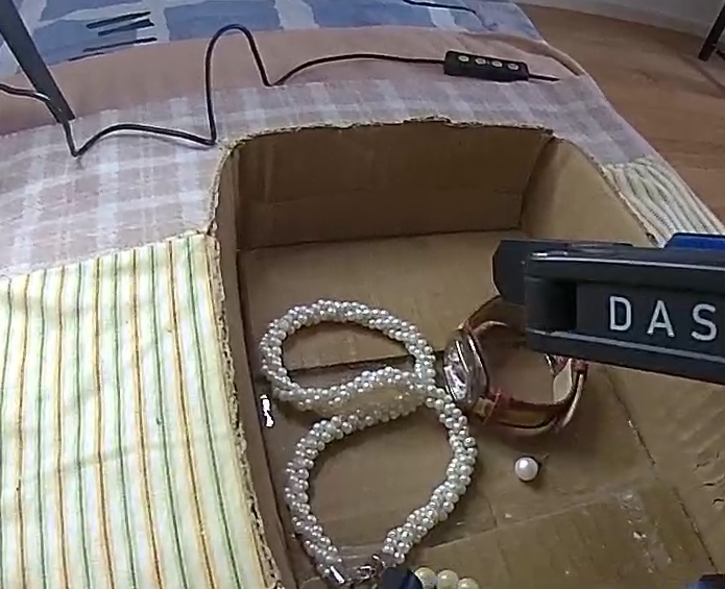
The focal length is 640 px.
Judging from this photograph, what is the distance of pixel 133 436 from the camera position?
0.236 metres

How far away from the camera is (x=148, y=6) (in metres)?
0.605

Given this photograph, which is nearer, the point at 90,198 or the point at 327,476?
the point at 327,476

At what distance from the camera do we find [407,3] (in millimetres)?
651

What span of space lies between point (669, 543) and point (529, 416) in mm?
74

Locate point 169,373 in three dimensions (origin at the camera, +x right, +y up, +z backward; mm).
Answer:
(-81, -29, -259)

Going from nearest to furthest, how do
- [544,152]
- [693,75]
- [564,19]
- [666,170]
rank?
1. [544,152]
2. [666,170]
3. [693,75]
4. [564,19]

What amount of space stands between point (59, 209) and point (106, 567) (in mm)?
210

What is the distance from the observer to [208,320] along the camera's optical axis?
0.921 ft

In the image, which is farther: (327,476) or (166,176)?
(166,176)

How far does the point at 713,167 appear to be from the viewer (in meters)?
1.158

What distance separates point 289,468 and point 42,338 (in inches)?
5.40

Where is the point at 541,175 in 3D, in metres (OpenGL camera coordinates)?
(0.088, 0.062, -0.318)

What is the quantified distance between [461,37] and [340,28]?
11.3 cm

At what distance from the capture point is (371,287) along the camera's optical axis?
11.63 inches

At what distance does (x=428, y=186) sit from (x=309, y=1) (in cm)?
41.0

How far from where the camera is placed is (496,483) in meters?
0.230

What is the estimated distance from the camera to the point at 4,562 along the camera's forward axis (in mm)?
196

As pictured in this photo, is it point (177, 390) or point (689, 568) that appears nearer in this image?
point (689, 568)

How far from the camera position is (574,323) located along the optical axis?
113 mm

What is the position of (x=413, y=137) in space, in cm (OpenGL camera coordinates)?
(2.1, 7.4, -29.5)

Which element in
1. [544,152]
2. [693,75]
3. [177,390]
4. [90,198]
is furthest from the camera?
[693,75]

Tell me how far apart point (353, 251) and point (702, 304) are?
23.0cm
